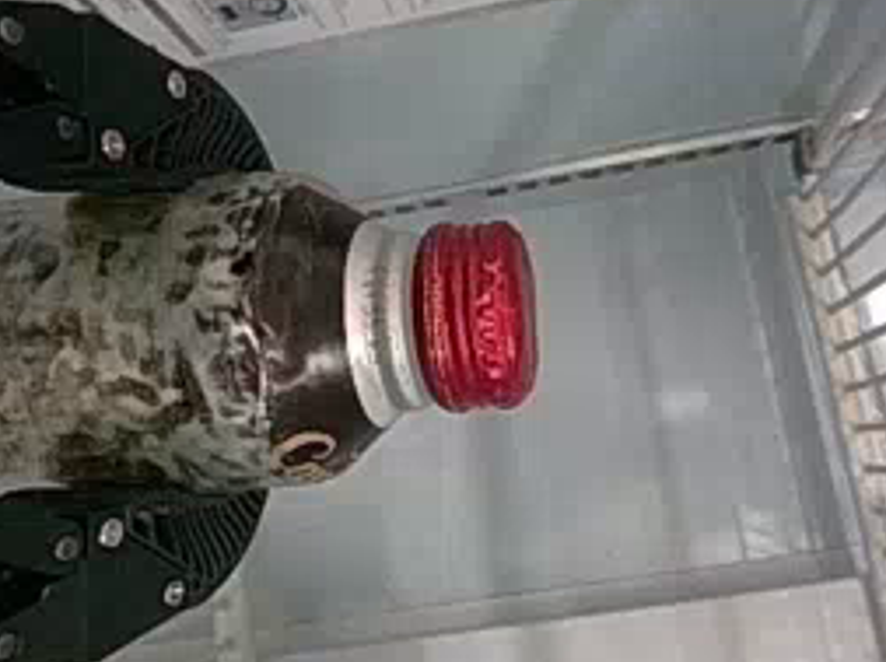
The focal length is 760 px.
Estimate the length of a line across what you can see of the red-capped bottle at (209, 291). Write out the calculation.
True size ≈ 5.7 cm
Edges: (208, 184), (213, 488)
Size in the image = sqrt((213 - 208)^2 + (488 - 184)^2) = 304 px
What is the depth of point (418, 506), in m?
0.355
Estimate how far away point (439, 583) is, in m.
0.349
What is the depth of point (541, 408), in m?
0.355
